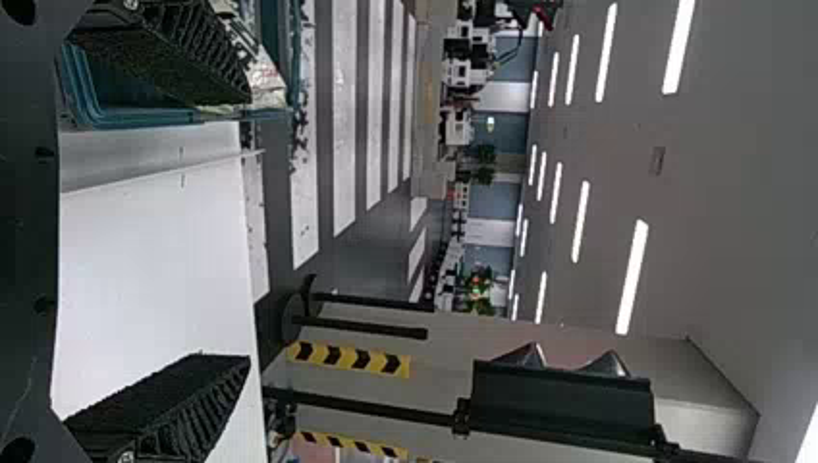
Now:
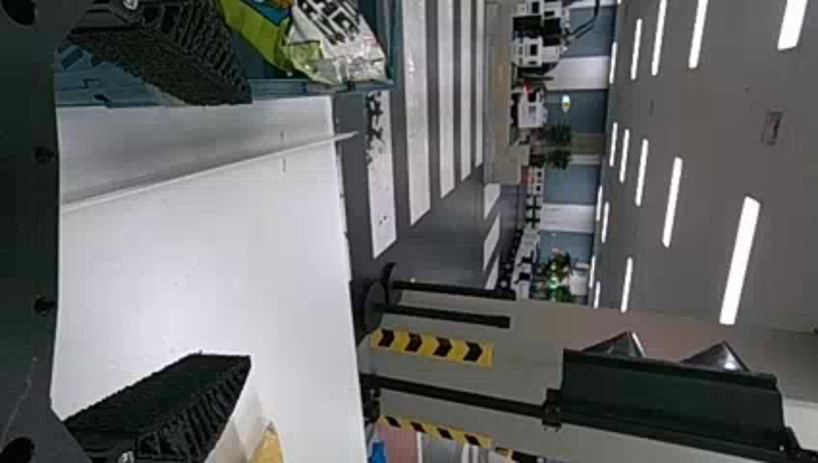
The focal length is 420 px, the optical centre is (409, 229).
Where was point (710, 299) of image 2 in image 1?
[609, 312]
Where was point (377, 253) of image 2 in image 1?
[297, 264]
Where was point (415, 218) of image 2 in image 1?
[339, 230]
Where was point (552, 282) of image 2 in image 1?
[474, 294]
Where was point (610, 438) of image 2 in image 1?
[517, 443]
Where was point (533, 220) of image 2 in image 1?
[458, 234]
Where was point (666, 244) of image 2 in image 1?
[574, 260]
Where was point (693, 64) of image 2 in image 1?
[599, 99]
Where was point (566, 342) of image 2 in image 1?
[477, 353]
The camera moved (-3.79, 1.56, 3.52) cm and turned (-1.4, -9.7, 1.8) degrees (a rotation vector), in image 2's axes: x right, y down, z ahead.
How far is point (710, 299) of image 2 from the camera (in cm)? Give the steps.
Same point in image 1: (609, 312)
Lens distortion: small
Corrected for the turn = (609, 312) rotated by (1.4, 9.7, -1.8) degrees = (706, 301)
Shift in x = 706 − 710 = -4 px, too small to triangulate
Depth ≈ 421.4 cm
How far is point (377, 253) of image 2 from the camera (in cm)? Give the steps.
Same point in image 1: (297, 264)
Lens distortion: small
Corrected for the turn = (297, 264) rotated by (1.4, 9.7, -1.8) degrees = (372, 255)
Shift in x = 372 − 377 = -5 px, too small to triangulate
Depth ≈ 281.1 cm
